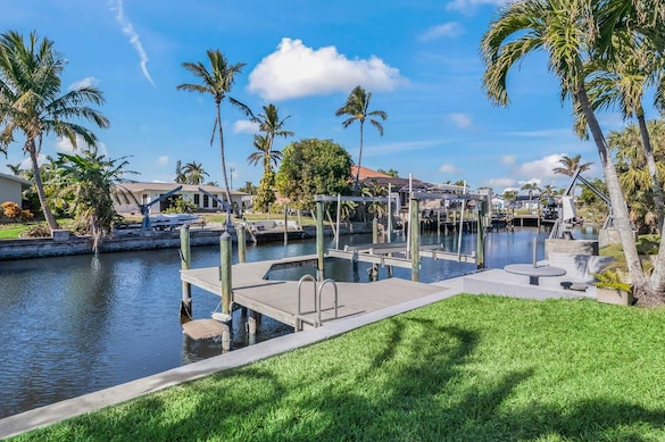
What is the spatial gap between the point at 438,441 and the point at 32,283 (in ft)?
61.4

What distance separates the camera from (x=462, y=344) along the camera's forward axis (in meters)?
5.52

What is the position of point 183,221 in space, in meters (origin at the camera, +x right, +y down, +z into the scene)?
(-11.80, -0.01, 32.27)

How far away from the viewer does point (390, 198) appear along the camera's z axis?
15329 mm

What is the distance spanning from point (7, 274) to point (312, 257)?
13966 mm

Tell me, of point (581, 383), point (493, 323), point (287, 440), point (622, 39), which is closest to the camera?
point (287, 440)

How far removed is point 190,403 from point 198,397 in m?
0.13

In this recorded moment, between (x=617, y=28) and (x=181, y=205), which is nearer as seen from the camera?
(x=617, y=28)

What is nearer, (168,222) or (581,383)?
(581,383)

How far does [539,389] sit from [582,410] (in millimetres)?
476

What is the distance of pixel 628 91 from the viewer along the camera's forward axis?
9024mm

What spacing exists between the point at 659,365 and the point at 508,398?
6.94 feet

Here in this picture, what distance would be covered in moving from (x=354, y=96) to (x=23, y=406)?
36704mm

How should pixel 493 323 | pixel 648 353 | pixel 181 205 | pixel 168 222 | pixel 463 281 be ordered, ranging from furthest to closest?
pixel 181 205
pixel 168 222
pixel 463 281
pixel 493 323
pixel 648 353

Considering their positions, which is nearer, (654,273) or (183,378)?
(183,378)

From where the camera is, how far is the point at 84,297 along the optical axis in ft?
47.8

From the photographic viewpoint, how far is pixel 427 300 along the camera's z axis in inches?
320

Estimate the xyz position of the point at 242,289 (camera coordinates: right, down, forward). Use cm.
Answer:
(-229, 174, 1040)

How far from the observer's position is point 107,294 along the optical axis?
1492 cm

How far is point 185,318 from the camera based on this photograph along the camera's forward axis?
468 inches

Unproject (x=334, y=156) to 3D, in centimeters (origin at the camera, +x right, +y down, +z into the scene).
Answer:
(23, -616, 3819)

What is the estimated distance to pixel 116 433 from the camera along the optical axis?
3.51 meters

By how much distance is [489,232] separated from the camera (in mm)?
45276
